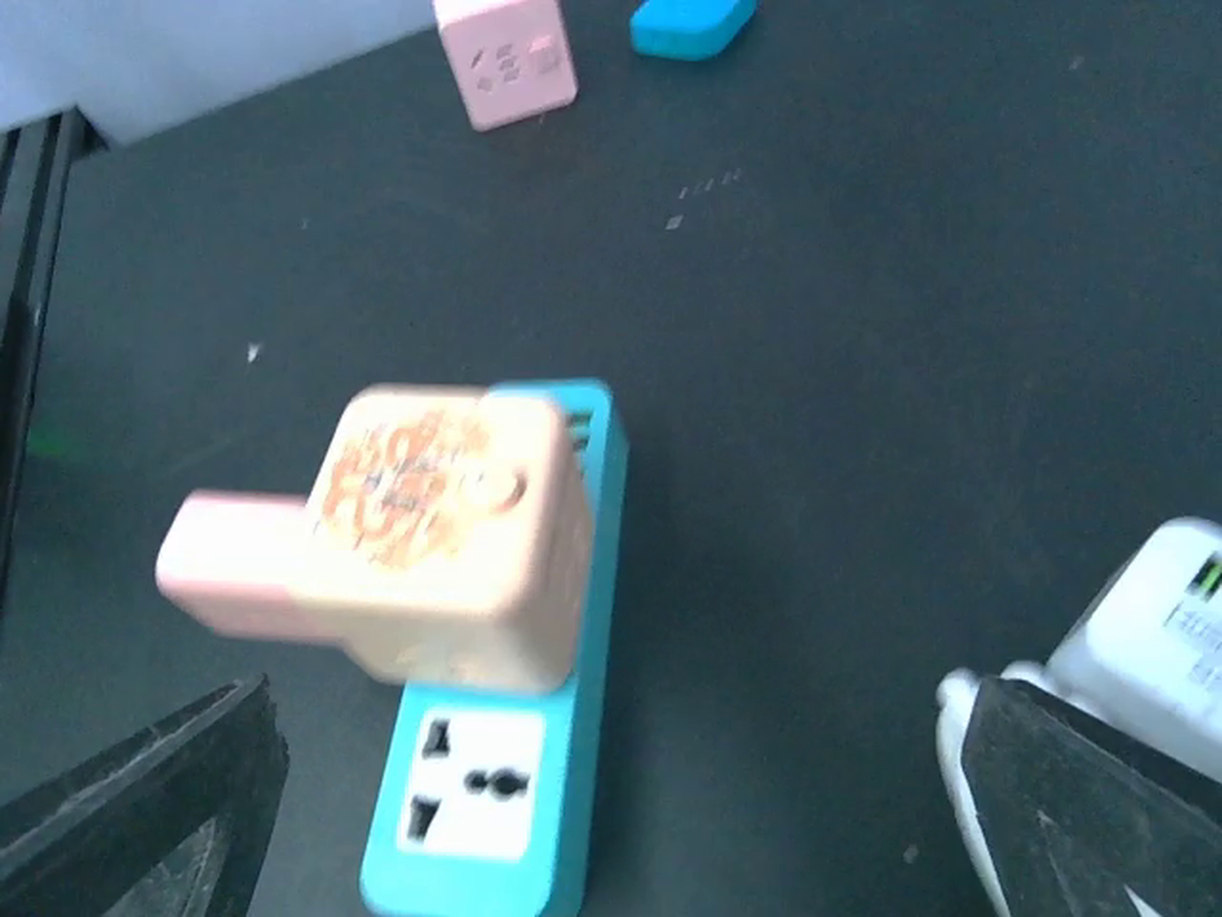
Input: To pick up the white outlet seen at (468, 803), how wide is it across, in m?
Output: ~0.034 m.
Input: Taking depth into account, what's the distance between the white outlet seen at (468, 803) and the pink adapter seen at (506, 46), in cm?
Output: ~35.0 cm.
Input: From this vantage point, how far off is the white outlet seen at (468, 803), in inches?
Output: ~7.3 in.
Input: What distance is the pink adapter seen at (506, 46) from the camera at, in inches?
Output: ~14.7 in.
